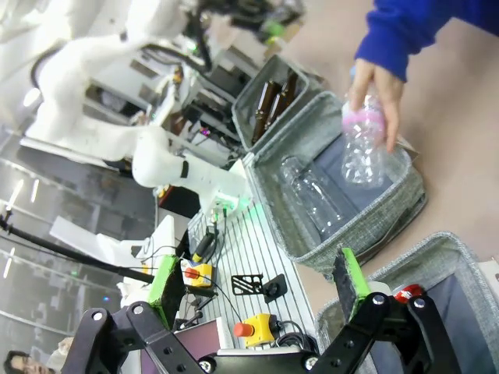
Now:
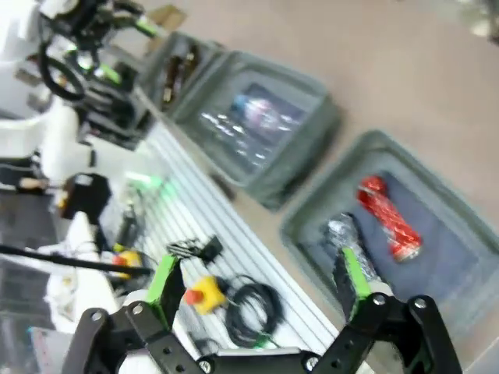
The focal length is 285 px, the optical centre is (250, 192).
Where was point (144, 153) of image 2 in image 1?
[238, 173]
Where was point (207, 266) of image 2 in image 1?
[268, 303]
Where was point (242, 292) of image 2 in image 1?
[288, 339]
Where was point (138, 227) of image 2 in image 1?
[218, 244]
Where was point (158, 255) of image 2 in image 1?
[229, 277]
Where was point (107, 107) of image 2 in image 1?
[222, 109]
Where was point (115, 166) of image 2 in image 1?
[206, 182]
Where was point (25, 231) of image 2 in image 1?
[124, 209]
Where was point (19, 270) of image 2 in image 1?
hidden
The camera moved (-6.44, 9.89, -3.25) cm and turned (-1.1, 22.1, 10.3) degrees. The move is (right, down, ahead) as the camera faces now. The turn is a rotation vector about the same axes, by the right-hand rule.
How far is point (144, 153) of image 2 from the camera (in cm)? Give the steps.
Same point in image 1: (238, 173)
Lens distortion: too large to triangulate
Depth ≈ 102.0 cm
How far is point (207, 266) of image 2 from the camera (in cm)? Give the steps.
Same point in image 1: (268, 303)
Lens distortion: too large to triangulate
Depth ≈ 75.1 cm
